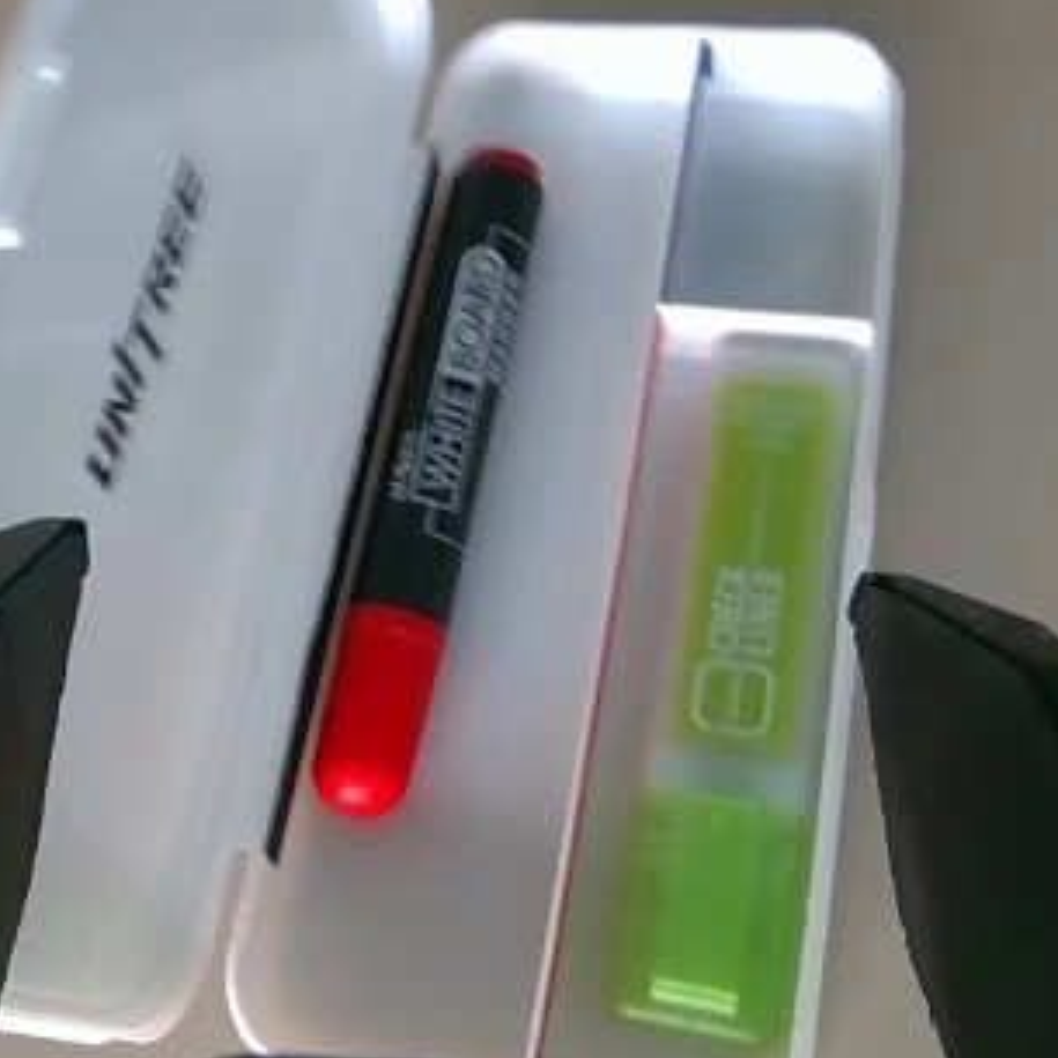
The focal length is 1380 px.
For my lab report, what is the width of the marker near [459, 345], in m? It measures about 0.015 meters.
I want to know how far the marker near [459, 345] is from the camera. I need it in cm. About 24.3 centimeters.
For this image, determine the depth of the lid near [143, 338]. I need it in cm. Somewhere near 20.6 centimeters.
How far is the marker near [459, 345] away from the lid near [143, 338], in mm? It comes to 62 millimeters.
